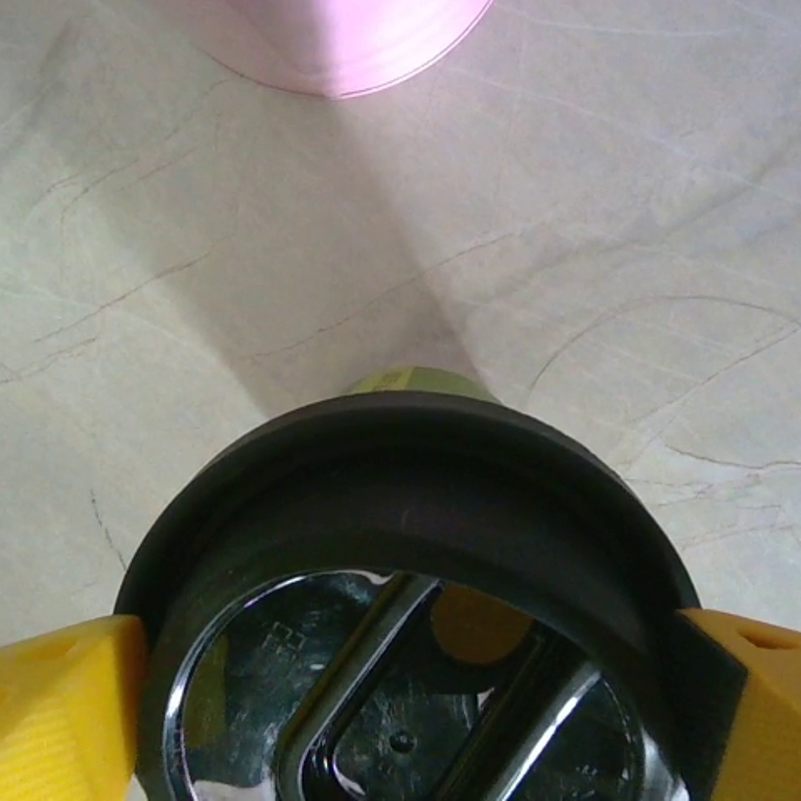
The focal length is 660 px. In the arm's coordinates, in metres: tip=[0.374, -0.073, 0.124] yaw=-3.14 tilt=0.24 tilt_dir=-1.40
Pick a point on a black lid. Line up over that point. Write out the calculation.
Black lid: at (404, 484)
Spot straight below the gripper: (405, 650)
Offset right in the image ≈ 0.000 m
Offset up in the image ≈ 0.028 m
Image right, in the arm's axes = (cos(yaw), sin(yaw)) = (cos(-3.14), sin(-3.14)) = (-1.000, -0.002)
Image up, in the arm's axes = (-sin(yaw), cos(yaw)) = (0.002, -1.000)
Move = offset right × image right + offset up × image up = 0.000 × (-1.000, -0.002) + 0.028 × (0.002, -1.000) = (0.000, -0.028) m
Target = tip + move = (0.374, -0.073) + (0.000, -0.028) = (0.374, -0.101) m
Distance to move = √(0.000² + (-0.028)²) = 0.028 m
Lined up before the move (within 0.02 m)? 0.028 ≥ 0.02, so no
